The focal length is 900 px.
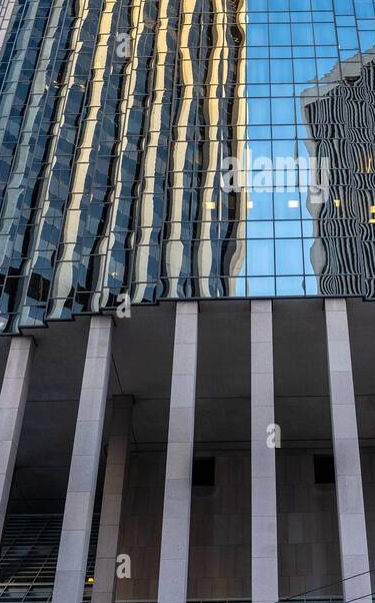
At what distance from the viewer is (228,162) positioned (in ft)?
140

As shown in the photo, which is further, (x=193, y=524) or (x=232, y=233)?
(x=193, y=524)

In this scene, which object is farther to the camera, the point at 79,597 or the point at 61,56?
the point at 61,56

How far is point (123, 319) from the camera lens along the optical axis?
40.2 m

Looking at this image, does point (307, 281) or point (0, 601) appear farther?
point (0, 601)

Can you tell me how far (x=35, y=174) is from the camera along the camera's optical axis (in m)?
44.5

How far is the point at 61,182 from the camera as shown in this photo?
43.5 meters

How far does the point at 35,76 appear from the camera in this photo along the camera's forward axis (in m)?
48.0

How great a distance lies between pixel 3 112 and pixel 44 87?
2.54 m

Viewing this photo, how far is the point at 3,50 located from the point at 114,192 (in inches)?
535

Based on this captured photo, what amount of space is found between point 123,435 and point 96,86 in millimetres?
17595

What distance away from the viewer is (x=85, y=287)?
40.5m

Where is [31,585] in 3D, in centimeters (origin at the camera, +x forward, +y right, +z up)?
(4719, -762, -1395)

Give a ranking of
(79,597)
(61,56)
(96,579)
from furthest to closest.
(61,56) → (96,579) → (79,597)

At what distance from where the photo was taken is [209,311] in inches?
1568

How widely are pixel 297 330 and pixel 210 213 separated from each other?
6621 millimetres

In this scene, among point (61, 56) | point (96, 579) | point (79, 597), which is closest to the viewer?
point (79, 597)

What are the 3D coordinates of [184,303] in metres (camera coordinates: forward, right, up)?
(39.38, -0.10, -0.02)

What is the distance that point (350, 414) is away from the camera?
36.5 meters

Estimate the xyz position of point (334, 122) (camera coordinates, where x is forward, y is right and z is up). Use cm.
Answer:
(4344, 721, 879)

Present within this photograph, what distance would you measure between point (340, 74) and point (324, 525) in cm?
2352

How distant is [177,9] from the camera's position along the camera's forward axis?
158 feet

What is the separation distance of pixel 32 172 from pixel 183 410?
14877 mm
